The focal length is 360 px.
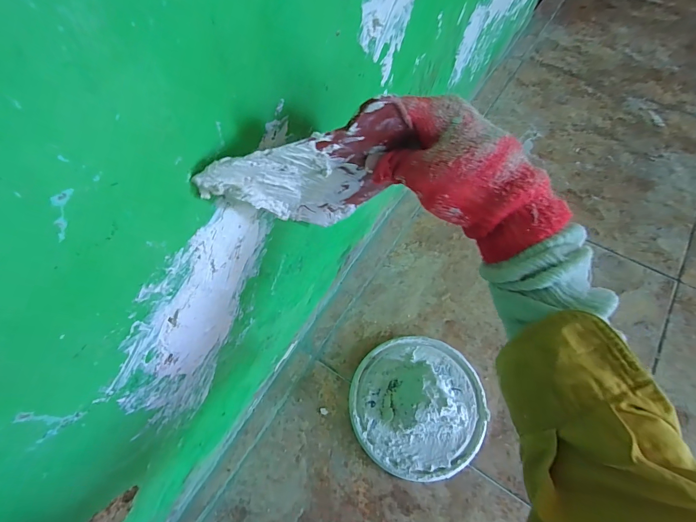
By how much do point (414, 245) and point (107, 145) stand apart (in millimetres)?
494

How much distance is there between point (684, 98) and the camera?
2.425ft

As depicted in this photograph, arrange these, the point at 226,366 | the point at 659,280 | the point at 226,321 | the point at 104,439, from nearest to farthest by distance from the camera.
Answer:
the point at 104,439
the point at 226,321
the point at 226,366
the point at 659,280

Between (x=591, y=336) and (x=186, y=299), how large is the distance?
0.849ft

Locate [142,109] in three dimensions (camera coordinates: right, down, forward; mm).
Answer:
(-97, -71, 169)

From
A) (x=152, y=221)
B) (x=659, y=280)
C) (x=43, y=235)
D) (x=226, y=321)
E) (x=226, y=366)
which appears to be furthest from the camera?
(x=659, y=280)

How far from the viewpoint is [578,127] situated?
27.88 inches

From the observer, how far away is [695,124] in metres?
0.70

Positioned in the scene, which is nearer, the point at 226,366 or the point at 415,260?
the point at 226,366

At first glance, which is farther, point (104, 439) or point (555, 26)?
point (555, 26)

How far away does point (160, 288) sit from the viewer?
23.4cm

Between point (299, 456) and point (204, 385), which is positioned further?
point (299, 456)

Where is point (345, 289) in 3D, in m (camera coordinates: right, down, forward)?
(-0.003, 0.045, 0.571)

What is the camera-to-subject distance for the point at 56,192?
153 mm

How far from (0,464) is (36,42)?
0.692 feet

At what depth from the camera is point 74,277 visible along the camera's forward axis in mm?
180

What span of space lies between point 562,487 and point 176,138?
0.28 metres

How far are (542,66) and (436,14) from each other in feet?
1.78

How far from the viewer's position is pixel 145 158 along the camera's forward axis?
182mm

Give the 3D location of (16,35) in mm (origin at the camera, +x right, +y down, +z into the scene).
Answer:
(-111, -75, 120)

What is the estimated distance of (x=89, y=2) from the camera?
133 mm

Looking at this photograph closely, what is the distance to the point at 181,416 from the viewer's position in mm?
333

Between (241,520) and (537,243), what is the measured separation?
0.46 m
